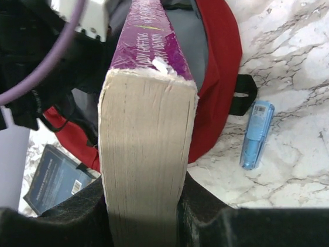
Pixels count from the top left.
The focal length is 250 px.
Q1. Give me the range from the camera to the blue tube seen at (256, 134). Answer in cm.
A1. About 31 centimetres

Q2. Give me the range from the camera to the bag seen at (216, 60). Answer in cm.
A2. About 32 centimetres

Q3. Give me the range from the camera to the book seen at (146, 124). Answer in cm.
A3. About 7 centimetres

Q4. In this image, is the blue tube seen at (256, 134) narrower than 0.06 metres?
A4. Yep

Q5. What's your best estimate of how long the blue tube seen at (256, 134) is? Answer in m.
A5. About 0.09 metres

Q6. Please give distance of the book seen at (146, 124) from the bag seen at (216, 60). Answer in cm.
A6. About 28 centimetres

